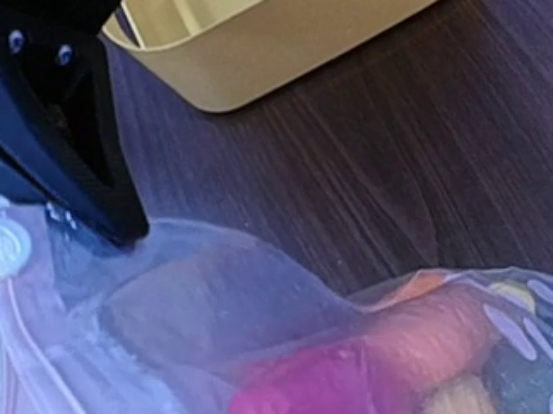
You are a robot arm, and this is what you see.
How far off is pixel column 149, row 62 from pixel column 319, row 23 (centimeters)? Approximately 11.5 cm
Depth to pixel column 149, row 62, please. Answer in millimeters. Approximately 362 mm
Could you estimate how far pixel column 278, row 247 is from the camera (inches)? Approximately 15.8 in
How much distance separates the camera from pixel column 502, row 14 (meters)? Approximately 0.414 m
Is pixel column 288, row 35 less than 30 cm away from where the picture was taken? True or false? False
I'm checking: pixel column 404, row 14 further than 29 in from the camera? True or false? False
